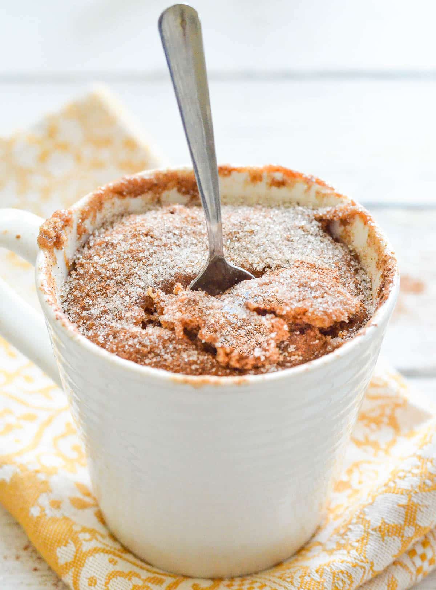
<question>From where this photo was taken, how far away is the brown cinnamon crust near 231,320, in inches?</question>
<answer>10.4 inches.</answer>
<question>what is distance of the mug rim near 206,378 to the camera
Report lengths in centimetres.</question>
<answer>24.3 centimetres.</answer>
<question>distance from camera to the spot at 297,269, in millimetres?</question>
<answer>281 millimetres.</answer>
